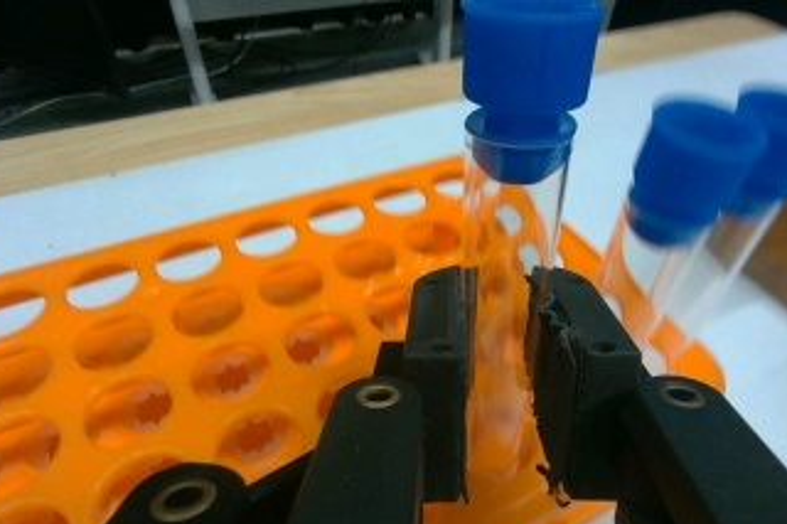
A cursor meant for the blue-capped test tube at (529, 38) was placed on the blue cap at (702, 148) by mistake. Which direction, as seen in this photo, corrects it: left or right?
(A) left (B) right
A
To line the blue-capped test tube up vertically with the blue cap at (702, 148) in the picture, must the blue-capped test tube slide to the left?
(A) yes (B) no
B
